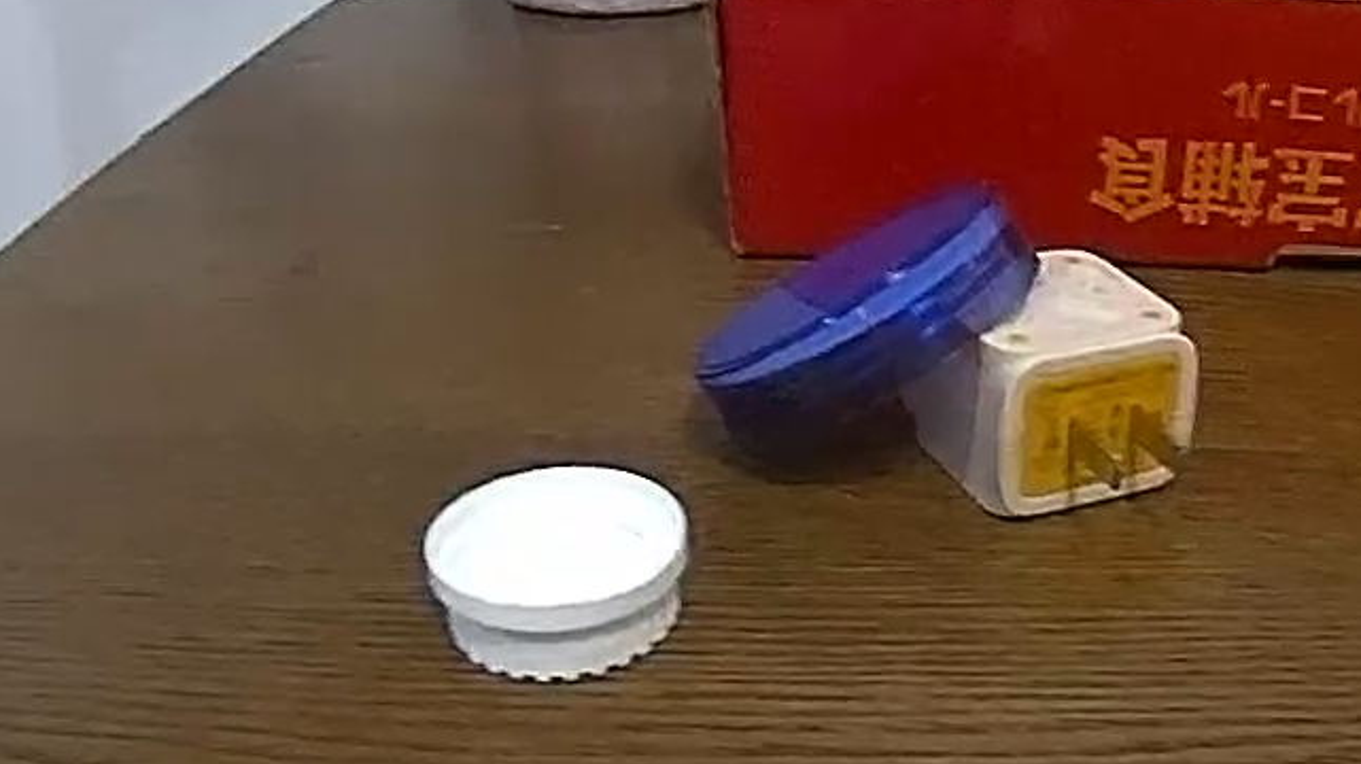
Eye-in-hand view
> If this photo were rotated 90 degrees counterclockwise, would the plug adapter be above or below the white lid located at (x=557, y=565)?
above
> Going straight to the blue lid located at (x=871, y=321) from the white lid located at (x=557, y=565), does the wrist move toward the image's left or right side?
right
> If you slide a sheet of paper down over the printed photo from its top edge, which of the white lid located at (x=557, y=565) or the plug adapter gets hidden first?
the plug adapter
